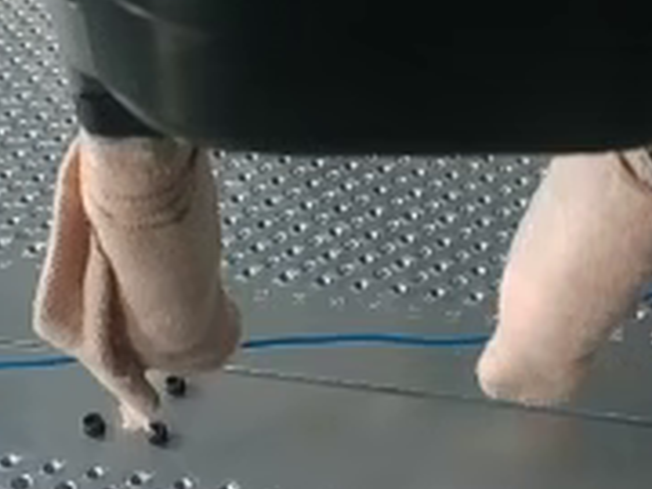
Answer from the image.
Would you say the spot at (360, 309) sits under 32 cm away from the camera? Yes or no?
No
